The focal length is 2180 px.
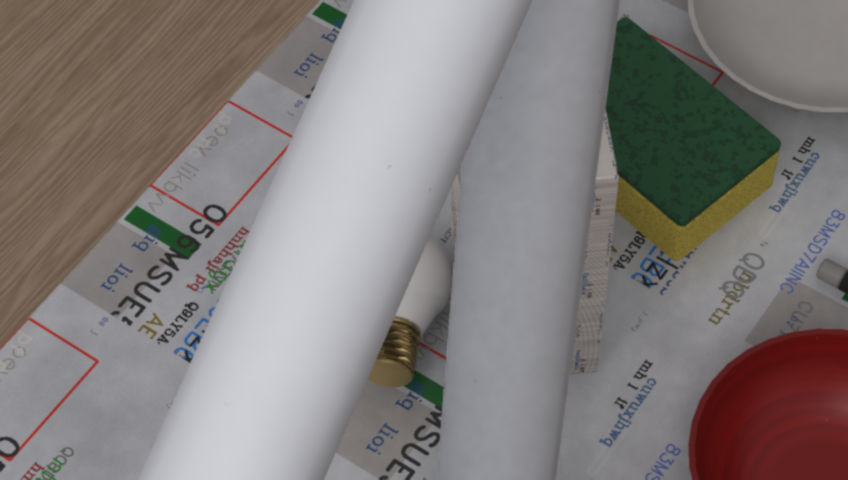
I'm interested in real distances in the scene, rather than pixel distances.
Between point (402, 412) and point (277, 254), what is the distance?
51.0cm

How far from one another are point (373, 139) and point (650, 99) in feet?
1.88

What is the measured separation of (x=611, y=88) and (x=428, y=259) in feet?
0.47

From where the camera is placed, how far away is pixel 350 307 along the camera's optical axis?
566mm

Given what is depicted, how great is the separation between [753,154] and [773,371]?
0.12 meters

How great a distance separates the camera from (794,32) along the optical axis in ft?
3.92

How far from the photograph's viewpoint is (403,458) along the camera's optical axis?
1.06 meters

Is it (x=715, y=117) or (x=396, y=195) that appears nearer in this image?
(x=396, y=195)

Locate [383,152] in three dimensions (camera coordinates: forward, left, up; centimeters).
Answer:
(57.1, 1.1, 2.3)

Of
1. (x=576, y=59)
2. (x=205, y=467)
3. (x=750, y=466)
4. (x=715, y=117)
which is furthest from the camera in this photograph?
(x=715, y=117)

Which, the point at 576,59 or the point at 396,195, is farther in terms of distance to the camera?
the point at 576,59

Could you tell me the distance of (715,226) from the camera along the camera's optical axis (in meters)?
1.12

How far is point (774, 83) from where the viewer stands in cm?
117.3

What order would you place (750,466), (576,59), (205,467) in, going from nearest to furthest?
(205,467) < (576,59) < (750,466)

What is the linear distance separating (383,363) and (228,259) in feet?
0.40

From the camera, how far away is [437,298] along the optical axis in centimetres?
107.1

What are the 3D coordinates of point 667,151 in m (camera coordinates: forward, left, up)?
(1.109, -0.124, 0.045)

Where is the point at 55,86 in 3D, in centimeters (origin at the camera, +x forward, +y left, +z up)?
(227.0, 38.4, 16.0)

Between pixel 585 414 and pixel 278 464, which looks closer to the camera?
pixel 278 464

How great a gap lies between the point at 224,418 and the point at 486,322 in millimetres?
213

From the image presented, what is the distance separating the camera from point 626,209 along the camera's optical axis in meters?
1.12

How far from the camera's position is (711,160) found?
1106 mm

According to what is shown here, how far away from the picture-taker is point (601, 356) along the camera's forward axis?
3.569ft
